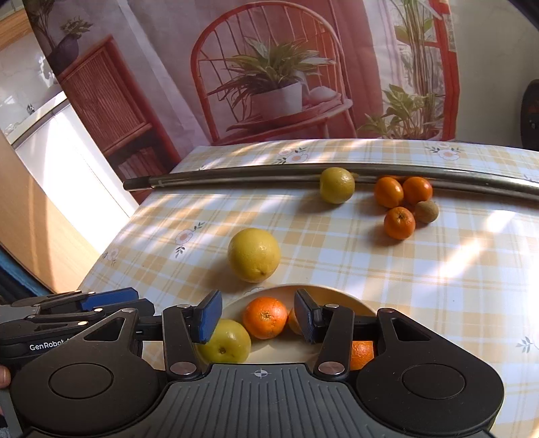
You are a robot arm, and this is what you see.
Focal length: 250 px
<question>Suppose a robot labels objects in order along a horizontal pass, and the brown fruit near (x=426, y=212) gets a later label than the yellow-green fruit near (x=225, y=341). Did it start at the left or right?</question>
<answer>left</answer>
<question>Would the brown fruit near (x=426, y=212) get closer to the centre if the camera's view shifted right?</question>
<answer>yes</answer>
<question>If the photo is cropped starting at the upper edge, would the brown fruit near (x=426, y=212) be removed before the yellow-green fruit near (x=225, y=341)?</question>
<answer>yes</answer>
